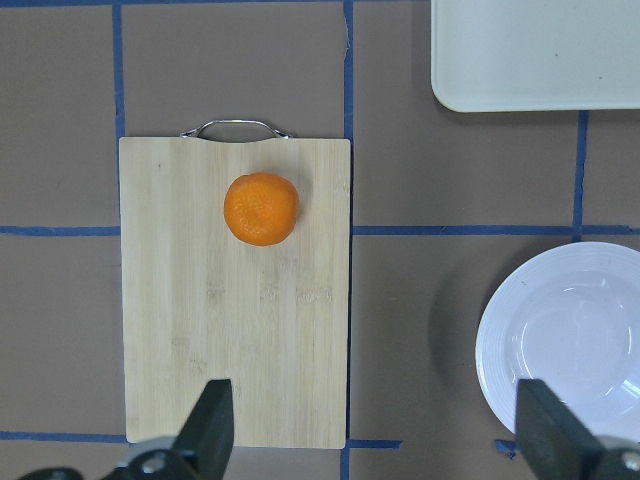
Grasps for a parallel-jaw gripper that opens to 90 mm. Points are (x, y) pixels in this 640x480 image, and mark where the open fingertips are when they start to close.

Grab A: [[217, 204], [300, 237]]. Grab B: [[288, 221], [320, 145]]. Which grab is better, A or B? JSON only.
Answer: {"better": "A", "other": "finger_hits_object"}

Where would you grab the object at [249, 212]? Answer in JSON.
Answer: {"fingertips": [[253, 163], [272, 255]]}

